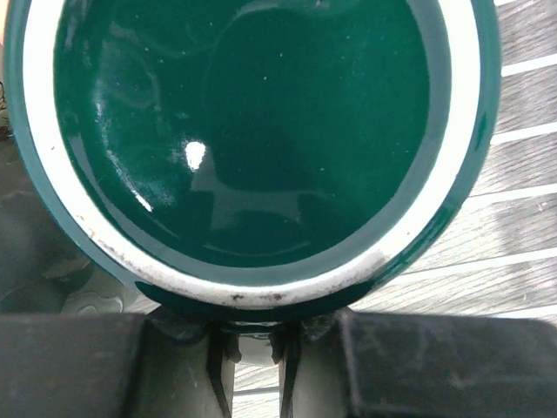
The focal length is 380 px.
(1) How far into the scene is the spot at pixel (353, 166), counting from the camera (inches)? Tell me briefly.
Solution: Roughly 2.8 inches.
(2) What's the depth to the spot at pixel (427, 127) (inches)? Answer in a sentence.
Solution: It's roughly 2.5 inches from the lens.
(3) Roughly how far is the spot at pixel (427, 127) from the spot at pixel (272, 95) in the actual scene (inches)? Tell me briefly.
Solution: Just about 1.1 inches.
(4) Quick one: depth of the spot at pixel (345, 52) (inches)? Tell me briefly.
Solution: Estimated at 2.6 inches.
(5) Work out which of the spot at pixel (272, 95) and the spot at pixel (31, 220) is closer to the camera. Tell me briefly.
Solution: the spot at pixel (272, 95)
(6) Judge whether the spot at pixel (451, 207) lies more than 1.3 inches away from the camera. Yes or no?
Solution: Yes
